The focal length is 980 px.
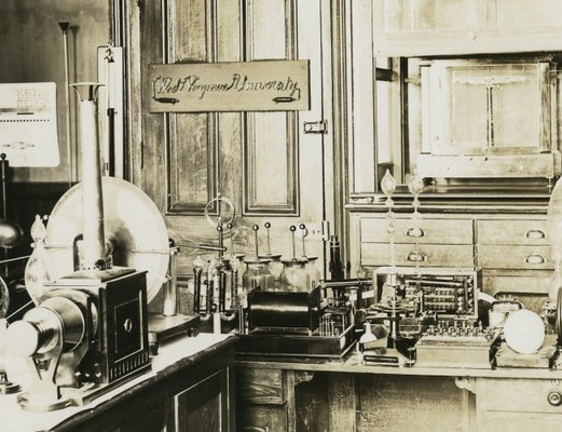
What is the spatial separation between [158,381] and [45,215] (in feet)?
9.62

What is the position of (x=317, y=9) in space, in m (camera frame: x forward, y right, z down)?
(5.04, 0.19, -1.07)

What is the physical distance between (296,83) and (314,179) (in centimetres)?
51

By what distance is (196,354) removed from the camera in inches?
132

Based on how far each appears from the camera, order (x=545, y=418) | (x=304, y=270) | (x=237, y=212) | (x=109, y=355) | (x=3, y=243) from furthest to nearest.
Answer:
(x=237, y=212)
(x=304, y=270)
(x=545, y=418)
(x=109, y=355)
(x=3, y=243)

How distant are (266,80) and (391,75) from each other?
25.5 inches

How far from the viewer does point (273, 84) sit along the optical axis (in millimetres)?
5120

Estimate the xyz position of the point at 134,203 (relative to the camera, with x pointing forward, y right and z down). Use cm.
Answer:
(327, -49, -4)

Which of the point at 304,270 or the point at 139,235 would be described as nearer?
the point at 139,235

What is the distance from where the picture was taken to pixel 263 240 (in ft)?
17.1

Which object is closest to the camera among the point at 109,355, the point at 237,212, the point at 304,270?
the point at 109,355

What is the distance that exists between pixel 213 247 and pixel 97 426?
4.93 feet

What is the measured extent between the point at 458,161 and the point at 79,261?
2.19 m

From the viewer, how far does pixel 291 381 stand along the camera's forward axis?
3830mm

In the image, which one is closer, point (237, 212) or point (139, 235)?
point (139, 235)

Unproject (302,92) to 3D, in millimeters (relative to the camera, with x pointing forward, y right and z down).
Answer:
(5084, 112, -641)

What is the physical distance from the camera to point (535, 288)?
4.62 meters

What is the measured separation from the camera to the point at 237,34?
203 inches

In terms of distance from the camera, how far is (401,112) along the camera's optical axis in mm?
5048

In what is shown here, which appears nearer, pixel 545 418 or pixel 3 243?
pixel 3 243

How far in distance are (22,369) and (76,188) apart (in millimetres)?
625

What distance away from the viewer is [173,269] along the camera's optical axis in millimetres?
3556

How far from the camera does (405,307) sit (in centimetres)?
398
